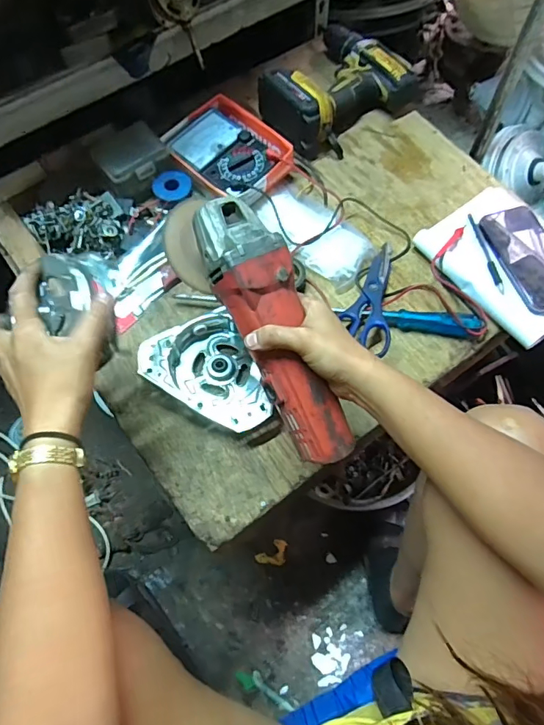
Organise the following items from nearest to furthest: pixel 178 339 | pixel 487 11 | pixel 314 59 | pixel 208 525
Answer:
1. pixel 208 525
2. pixel 178 339
3. pixel 487 11
4. pixel 314 59

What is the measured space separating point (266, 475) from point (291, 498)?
0.298 meters

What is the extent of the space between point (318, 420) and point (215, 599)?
51.3cm

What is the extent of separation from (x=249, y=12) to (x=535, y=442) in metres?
0.795

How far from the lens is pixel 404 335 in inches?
24.67

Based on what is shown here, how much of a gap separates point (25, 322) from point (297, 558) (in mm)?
589

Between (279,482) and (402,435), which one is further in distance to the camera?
(279,482)

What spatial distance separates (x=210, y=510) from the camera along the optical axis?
1.740 ft

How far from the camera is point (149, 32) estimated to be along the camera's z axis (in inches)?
28.78

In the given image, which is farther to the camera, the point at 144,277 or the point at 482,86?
the point at 482,86

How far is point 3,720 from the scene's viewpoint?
267 millimetres

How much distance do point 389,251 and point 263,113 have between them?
306 mm

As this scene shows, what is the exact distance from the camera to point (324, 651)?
73.4 cm

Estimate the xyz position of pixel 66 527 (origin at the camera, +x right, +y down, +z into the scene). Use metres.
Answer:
(-0.149, 0.120, 0.339)

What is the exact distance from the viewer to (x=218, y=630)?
753mm

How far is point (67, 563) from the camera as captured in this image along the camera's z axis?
0.325 metres

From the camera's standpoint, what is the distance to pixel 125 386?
0.603m

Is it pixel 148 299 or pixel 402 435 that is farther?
pixel 148 299

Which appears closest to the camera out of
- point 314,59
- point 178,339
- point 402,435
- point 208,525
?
point 402,435

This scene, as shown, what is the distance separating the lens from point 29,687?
0.278 m

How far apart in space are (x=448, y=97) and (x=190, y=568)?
106.4 centimetres

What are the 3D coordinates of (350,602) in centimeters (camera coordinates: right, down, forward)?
(13.4, 40.9, 77.0)

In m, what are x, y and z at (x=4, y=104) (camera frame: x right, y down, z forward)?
(-0.356, -0.341, 0.677)
